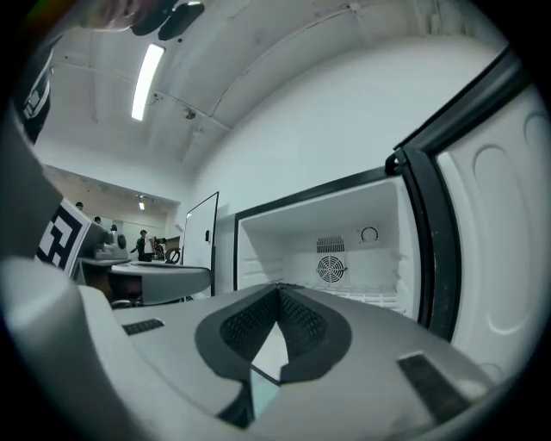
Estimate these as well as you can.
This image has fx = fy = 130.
How far would I have to move to get from the back wall fan at [329, 269] to the surface at [176, 199] in a straight line?
Answer:
329 centimeters
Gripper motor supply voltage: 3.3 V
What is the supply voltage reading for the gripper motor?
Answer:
3.3 V
What is the distance between the camera and the back wall fan at [329, 269]?
Answer:
36 centimeters
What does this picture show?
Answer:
A gripper is positioned in front of an open, empty-looking small fridge in a white-walled room.
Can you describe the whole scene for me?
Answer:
A wide fisheye view looks past a grey gripper with dark textured fingers toward an open fridge with a white interior and a vent at the back. To the left are a whiteboard, a table and some people in the background. The walls and ceiling are white, with a long bright light overhead.
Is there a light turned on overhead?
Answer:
Yes, it's on.
